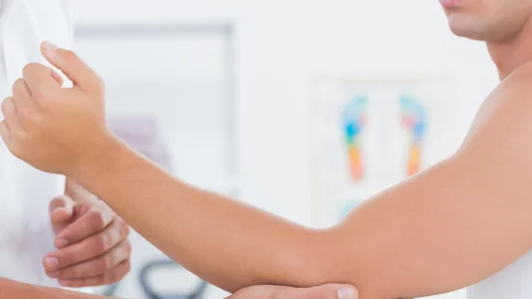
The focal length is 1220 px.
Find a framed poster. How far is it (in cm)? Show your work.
Pixel: (375, 135)
Edge pixels: (312, 184), (449, 77)
Span in the image = sqrt((449 - 312)^2 + (184 - 77)^2) = 174 px
Physical span: about 52.0 cm
Depth = focal length * physical span / span in the image = 1220 * 52.0 / 174 = 364.6 cm
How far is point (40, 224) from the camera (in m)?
1.851
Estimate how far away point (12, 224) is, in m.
1.769
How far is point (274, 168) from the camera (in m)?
3.642
